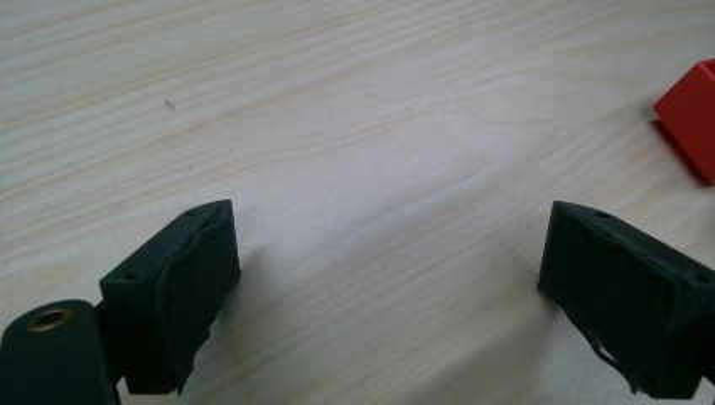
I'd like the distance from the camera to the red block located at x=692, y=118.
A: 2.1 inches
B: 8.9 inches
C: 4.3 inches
C
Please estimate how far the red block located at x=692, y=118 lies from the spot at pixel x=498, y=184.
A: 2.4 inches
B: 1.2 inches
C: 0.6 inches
A
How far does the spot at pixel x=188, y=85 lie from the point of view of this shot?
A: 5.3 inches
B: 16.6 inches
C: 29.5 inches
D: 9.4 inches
A
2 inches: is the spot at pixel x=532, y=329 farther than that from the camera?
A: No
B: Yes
B
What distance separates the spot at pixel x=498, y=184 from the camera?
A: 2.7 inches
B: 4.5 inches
B
